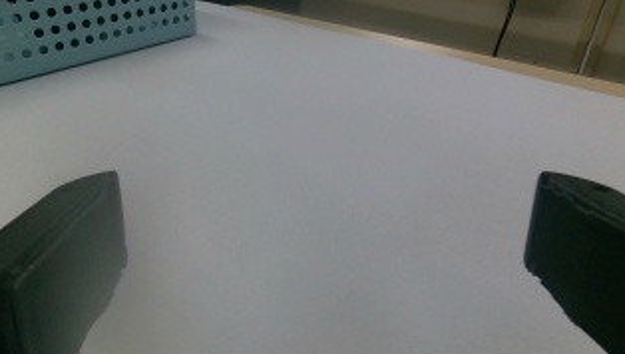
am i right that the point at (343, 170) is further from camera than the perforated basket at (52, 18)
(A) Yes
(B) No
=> B
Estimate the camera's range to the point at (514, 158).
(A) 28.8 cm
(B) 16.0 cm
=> A
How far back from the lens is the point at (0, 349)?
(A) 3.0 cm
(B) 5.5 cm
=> B
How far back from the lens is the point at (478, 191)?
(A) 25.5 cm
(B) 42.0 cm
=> A
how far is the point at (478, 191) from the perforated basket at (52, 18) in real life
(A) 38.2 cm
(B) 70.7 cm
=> A
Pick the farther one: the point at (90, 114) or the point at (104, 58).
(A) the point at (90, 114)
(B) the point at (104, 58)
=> B
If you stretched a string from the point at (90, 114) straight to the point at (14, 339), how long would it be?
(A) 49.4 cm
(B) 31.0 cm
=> B
